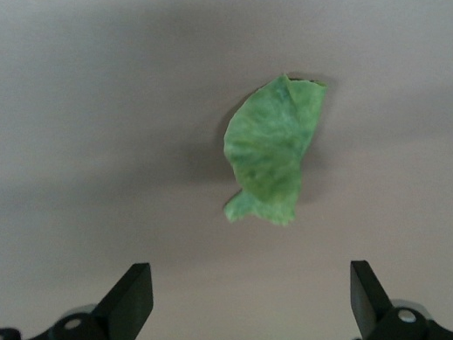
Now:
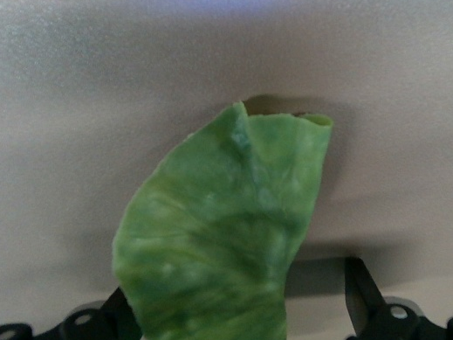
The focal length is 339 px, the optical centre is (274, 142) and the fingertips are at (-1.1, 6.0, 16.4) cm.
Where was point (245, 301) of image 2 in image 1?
[281, 168]
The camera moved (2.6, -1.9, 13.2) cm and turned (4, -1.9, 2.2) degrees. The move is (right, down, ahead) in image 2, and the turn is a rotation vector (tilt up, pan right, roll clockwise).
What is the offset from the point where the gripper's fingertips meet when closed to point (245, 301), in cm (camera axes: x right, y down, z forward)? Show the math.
Match in image 1: (281, 168)
Lens distortion: small
With the camera's turn undone = (281, 168) rotated by (-4, 1.9, -2.2) degrees = (294, 192)
Parallax in y = 192 - 301 = -109 px
Pixels from centre = 192 - 142 = 50 px
Depth = (focal length * move down - pixels from centre * move ahead) / parallax = (339 * (-1.9) - 50 * 13.2) / (-109) = (-644.1 - 660) / (-109) = -1304.1 / (-109) = 12.0 cm
Right of the camera = (x - centre x) * depth / focal length = (245 - 274) * 12.0 / 339 = -1.0 cm
Down from the camera = (y - centre y) * depth / focal length = (301 - 142) * 12.0 / 339 = 5.6 cm
From the fingertips = (right, down, depth) - fingertips = (-1.0, 5.6, 12.0) - (-1.1, 6.0, 16.4) = (0.1, -0.4, -4.4) cm
Between the fingers? maybe
